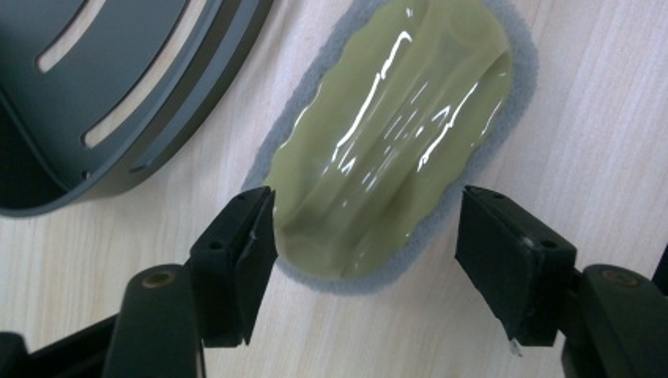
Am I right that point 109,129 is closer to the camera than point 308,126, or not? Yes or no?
no
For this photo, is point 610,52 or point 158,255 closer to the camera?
Point 610,52, I think.
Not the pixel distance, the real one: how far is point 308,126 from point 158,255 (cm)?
Somewhere around 11.1 centimetres.
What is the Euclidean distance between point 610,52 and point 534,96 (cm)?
~3.5 centimetres
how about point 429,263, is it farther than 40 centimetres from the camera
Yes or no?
no
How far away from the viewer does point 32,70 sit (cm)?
Point 32,70 sits about 16.1 centimetres away.
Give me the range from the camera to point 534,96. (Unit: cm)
15.0 centimetres from the camera.
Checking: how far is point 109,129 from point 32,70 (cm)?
My estimate is 4.4 centimetres.
